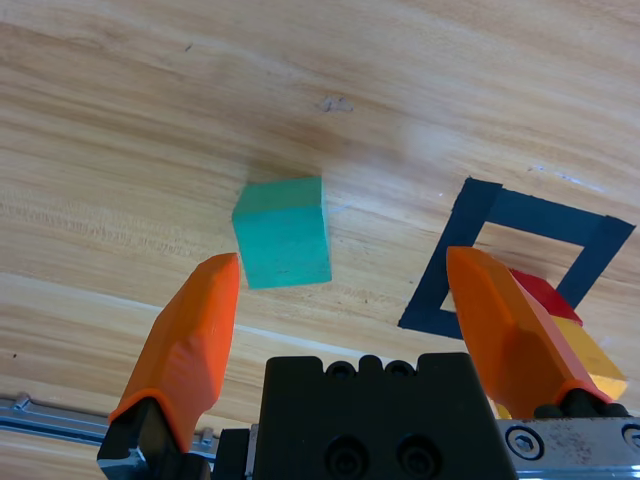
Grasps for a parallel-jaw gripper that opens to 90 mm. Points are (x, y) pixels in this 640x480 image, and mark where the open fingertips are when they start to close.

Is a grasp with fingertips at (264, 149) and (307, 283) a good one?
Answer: Yes

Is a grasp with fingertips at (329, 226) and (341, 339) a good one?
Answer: No

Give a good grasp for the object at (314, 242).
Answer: [[230, 229], [348, 215]]

